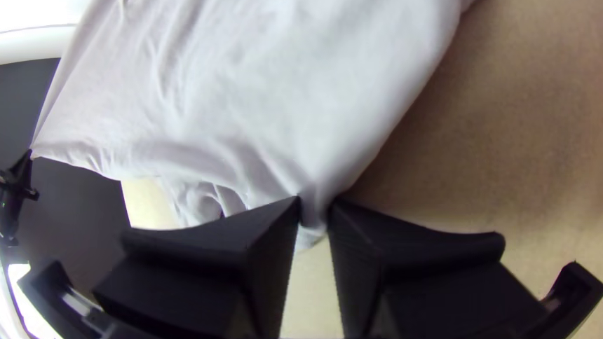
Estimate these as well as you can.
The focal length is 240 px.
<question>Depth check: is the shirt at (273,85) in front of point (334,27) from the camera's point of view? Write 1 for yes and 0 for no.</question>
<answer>0</answer>
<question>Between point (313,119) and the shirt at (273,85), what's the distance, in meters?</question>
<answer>0.027 m</answer>
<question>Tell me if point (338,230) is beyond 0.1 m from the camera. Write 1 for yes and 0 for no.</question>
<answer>0</answer>
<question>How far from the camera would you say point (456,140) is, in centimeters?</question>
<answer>7.4 cm</answer>
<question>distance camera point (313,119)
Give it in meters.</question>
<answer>0.103 m</answer>
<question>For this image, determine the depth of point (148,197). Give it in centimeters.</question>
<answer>32.0 cm</answer>
